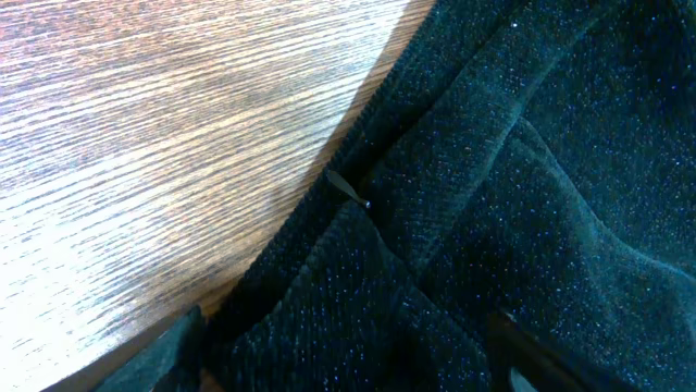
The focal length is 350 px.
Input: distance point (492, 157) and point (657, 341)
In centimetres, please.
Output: 13.1
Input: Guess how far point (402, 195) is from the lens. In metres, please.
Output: 0.132
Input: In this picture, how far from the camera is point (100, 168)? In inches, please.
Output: 4.1
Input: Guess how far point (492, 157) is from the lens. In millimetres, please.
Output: 150
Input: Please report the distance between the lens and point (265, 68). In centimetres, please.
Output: 12.8
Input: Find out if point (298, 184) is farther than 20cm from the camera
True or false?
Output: False
